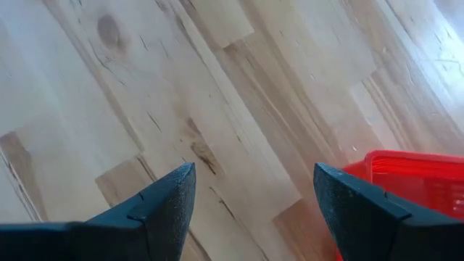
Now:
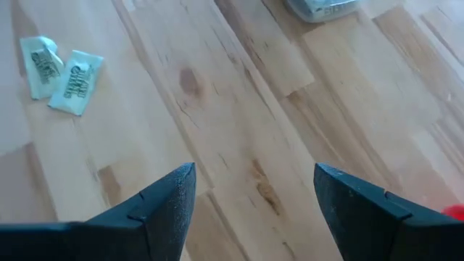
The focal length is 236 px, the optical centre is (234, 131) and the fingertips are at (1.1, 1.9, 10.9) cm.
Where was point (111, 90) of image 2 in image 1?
[10, 43]
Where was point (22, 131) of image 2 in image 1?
out of view
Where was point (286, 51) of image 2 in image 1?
out of view
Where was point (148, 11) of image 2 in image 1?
out of view
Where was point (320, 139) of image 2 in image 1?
[258, 93]
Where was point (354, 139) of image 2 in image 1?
[292, 93]
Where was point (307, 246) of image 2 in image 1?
[244, 202]
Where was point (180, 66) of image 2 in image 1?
[98, 13]
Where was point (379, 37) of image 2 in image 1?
out of view
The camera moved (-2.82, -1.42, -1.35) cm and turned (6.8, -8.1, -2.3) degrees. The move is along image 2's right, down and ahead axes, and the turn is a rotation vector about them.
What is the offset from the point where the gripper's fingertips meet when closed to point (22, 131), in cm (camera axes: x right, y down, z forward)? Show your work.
Same point in image 1: out of view, so can't triangulate
Depth by eye ≈ 22.7 cm
Right of the camera ≈ -20.6 cm
Down from the camera ≈ 0.0 cm
From the fingertips = (right, down, depth) − fingertips = (-20.6, 0.0, 22.7) − (1.1, 1.9, 10.9) = (-21.7, -1.9, 11.8) cm
Would the fingertips close on that exact spot? no
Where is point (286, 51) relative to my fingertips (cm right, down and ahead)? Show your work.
Same point in image 1: out of view, so can't triangulate
Depth by eye ≈ 23.9 cm
Right of the camera = (x − centre x) × depth / focal length = (286 − 234) × 23.9 / 236 = 5.3 cm
Down from the camera = (y − centre y) × depth / focal length = (51 − 131) × 23.9 / 236 = -8.1 cm
From the fingertips = (right, down, depth) − fingertips = (5.3, -8.1, 23.9) − (1.1, 1.9, 10.9) = (4.2, -10.0, 13.0) cm
Would the fingertips close on that exact spot? no
